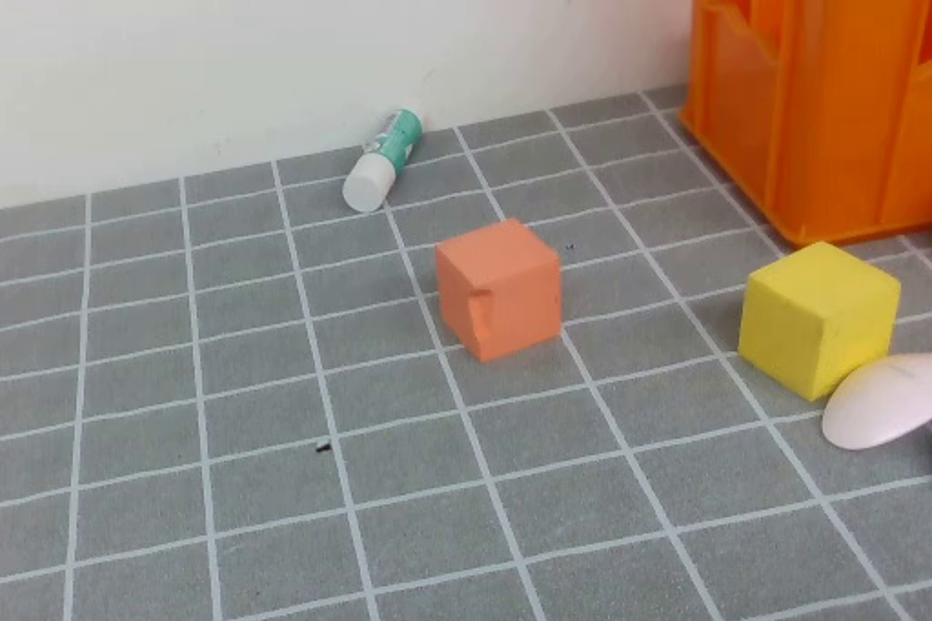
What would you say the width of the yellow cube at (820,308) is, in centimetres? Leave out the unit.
5.1
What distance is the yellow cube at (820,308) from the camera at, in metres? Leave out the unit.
0.364
